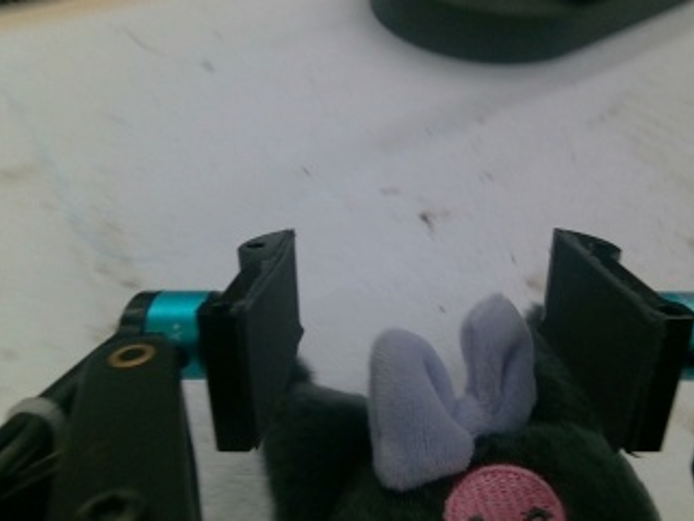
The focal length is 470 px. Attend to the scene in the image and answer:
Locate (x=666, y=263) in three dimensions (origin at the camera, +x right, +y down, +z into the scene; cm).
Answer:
(12.7, 0.1, 17.7)

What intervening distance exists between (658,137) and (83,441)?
0.268 metres

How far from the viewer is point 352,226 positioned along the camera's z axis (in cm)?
18.8

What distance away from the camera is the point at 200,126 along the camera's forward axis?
0.226 metres

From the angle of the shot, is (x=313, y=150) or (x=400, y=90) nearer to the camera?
(x=313, y=150)

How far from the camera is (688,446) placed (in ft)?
0.425

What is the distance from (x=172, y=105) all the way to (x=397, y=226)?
0.132 metres

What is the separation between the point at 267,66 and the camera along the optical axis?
0.260 metres

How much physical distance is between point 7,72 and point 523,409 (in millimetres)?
290

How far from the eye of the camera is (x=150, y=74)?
0.827 feet

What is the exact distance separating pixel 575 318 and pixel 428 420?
0.124 ft

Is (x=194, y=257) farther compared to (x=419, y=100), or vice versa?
(x=419, y=100)

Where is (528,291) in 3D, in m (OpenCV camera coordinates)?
(0.067, 0.012, 0.169)

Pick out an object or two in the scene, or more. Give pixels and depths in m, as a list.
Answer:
- dark plush toy (400, 478): 0.094 m

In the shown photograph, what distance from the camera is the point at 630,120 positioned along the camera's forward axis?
23.6cm

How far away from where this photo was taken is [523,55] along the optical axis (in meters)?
0.259

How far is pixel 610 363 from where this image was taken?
81mm

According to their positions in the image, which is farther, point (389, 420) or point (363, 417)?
point (363, 417)
